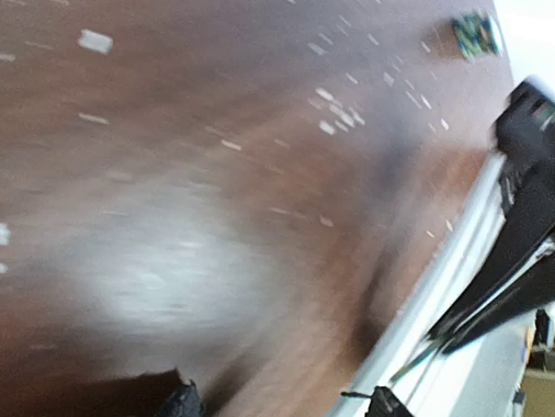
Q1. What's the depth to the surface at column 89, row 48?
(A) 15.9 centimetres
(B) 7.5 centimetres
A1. (B) 7.5 centimetres

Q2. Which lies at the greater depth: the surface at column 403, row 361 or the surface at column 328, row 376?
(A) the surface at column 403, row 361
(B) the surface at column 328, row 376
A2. (A) the surface at column 403, row 361

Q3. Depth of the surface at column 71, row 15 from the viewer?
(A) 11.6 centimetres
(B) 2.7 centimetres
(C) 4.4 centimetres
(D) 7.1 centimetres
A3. (D) 7.1 centimetres

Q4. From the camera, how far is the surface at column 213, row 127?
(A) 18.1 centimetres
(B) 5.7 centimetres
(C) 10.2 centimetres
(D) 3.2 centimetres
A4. (C) 10.2 centimetres

